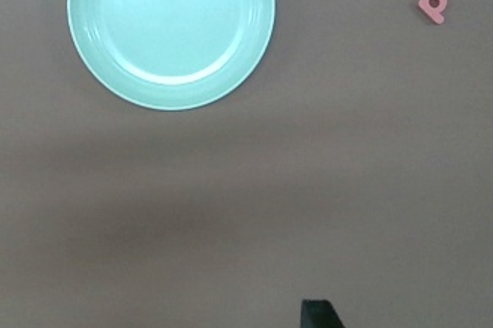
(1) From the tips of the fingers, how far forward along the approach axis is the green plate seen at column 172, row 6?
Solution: Approx. 41.5 centimetres.
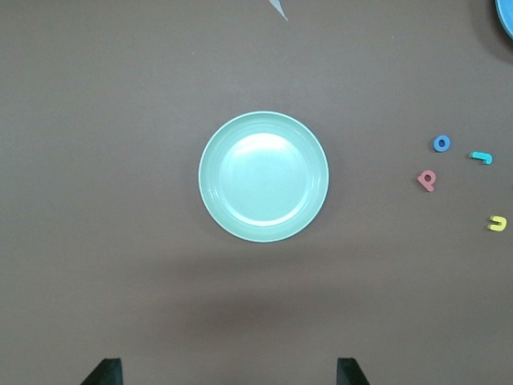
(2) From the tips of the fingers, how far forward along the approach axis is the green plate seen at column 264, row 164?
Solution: Approx. 41.4 centimetres.
